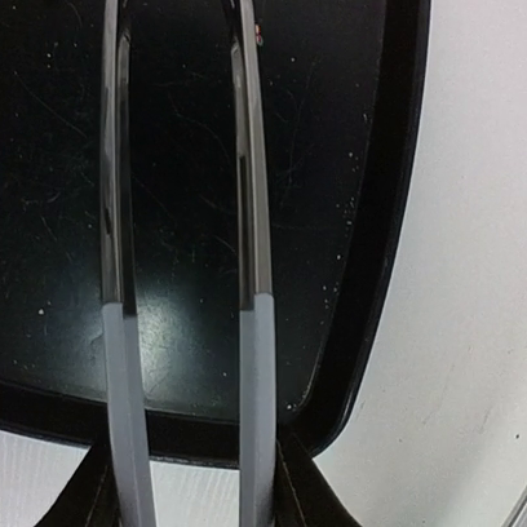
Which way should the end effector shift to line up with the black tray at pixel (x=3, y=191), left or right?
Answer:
left
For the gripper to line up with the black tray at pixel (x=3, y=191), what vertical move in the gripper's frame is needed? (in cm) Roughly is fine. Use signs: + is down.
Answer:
-1
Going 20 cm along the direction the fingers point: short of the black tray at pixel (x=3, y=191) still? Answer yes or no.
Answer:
no
